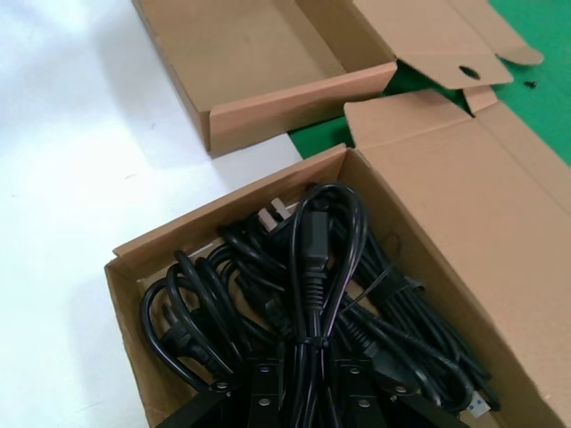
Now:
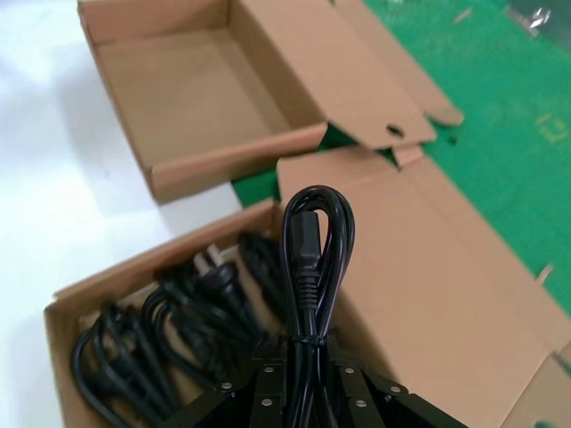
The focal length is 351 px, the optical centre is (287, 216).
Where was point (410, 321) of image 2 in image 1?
[506, 280]
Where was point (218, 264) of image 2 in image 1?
[284, 218]
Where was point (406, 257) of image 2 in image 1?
[492, 210]
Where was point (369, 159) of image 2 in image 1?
[441, 104]
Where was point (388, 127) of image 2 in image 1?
[461, 68]
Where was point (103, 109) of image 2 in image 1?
[144, 57]
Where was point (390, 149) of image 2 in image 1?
[461, 94]
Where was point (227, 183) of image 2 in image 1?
[284, 134]
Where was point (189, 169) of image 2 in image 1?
[248, 114]
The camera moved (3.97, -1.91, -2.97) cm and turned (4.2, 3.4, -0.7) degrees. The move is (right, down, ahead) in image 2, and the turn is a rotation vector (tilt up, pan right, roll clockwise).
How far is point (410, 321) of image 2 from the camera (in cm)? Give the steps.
Match in image 1: (506, 280)
Lens distortion: small
Without the rotation = (506, 280) rotated by (-4.2, -3.4, 0.7) degrees = (480, 307)
Parallax in x = 480 - 410 = 70 px
Pixels from centre = 480 - 287 = 193 px
Depth = (focal length * move right - pixels from centre * move ahead) / parallax = (351 * 3.97 - 193 * (-2.97)) / 70 = (1393.47 - (-573.21)) / 70 = 1966.68 / 70 = 28.1 cm
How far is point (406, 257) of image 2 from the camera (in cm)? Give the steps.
Match in image 1: (492, 210)
Lens distortion: small
Without the rotation = (492, 210) rotated by (-4.2, -3.4, 0.7) degrees = (465, 238)
Parallax in x = 465 - 406 = 59 px
Pixels from centre = 465 - 287 = 178 px
Depth = (focal length * move right - pixels from centre * move ahead) / parallax = (351 * 3.97 - 178 * (-2.97)) / 59 = (1393.47 - (-528.66)) / 59 = 1922.13 / 59 = 32.6 cm
